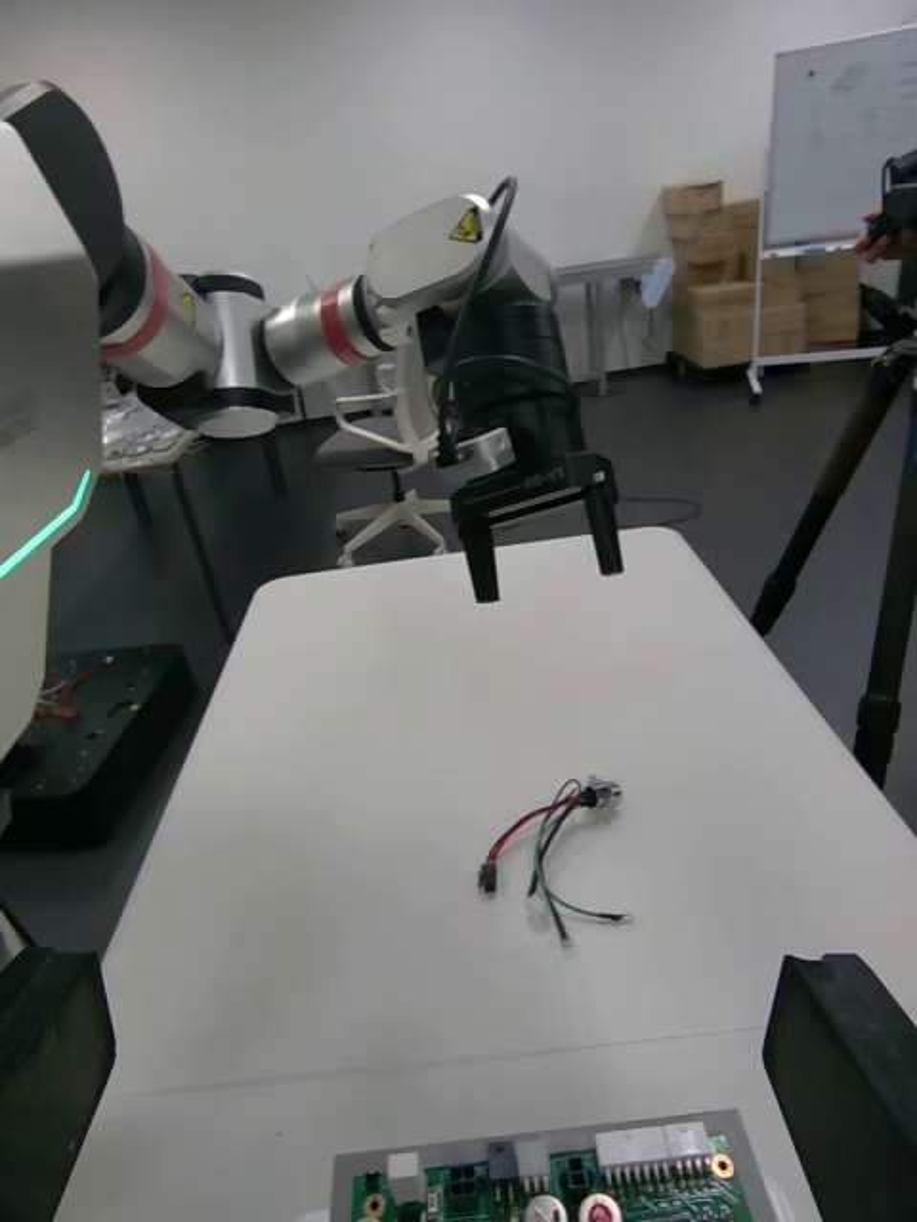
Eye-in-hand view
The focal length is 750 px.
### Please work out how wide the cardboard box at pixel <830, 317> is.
319 millimetres.

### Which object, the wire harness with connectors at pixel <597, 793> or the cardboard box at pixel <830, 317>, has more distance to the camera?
The cardboard box.

